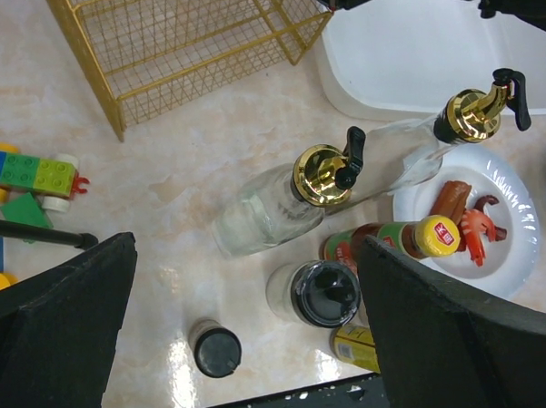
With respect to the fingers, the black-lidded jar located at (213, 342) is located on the left.
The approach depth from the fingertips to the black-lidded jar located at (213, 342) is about 4 cm.
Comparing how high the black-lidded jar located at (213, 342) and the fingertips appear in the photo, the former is lower.
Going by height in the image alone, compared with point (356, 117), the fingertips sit lower.
